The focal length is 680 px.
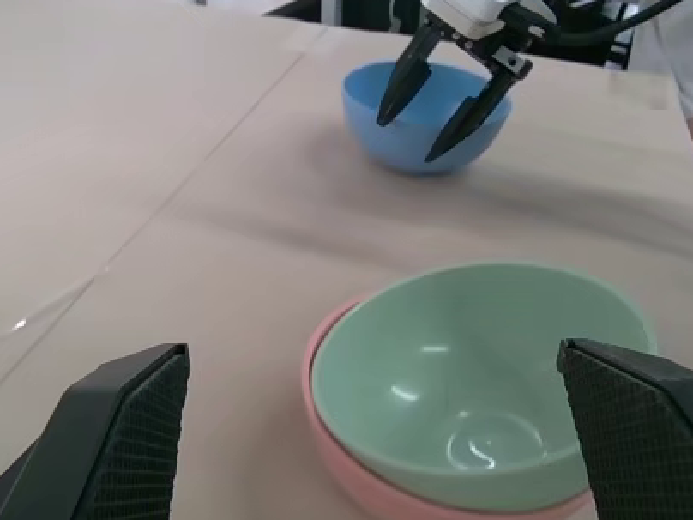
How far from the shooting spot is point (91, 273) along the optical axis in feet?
1.337

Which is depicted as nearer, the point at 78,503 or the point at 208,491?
the point at 78,503

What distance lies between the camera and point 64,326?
0.367 m

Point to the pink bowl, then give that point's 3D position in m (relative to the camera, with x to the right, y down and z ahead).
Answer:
(409, 501), at (0.021, 0.082, 0.226)

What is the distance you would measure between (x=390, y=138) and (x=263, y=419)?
0.249 m

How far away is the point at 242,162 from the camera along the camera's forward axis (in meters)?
0.533

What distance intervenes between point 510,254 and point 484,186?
0.088 meters

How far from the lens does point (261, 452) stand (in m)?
0.305

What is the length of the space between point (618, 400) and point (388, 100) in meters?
0.390

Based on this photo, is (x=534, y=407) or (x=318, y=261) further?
(x=318, y=261)

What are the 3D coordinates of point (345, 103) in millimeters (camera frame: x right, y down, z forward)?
(-1, -115, 512)

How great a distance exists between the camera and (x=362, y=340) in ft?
1.002

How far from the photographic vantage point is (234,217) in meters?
0.470

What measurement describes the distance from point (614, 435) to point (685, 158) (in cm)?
58.0

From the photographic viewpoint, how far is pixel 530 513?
0.737 feet

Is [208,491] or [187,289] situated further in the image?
[187,289]

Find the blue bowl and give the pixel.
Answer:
(426,119)

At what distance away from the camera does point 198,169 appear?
521 mm

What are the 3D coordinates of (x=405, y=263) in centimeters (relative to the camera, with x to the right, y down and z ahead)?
(3.7, 0.3, 43.7)
